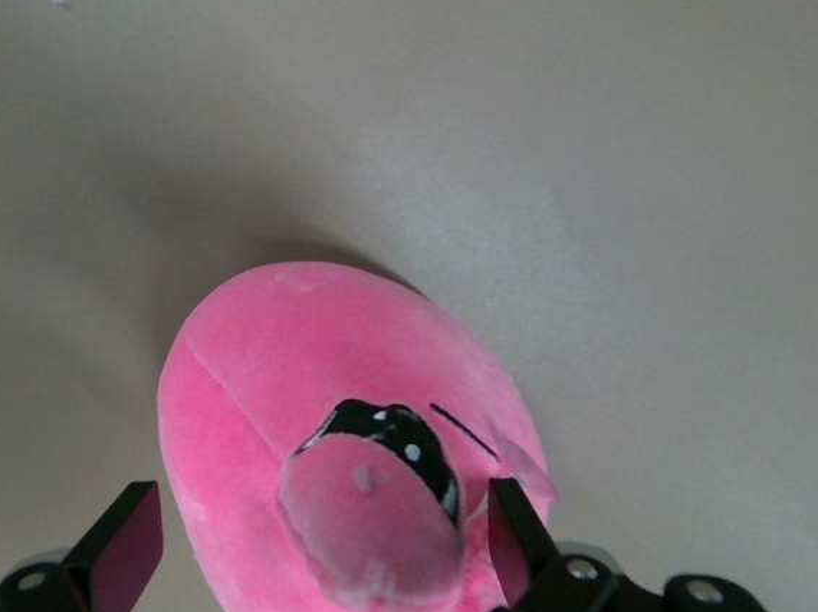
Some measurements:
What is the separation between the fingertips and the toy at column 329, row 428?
2.5 centimeters.
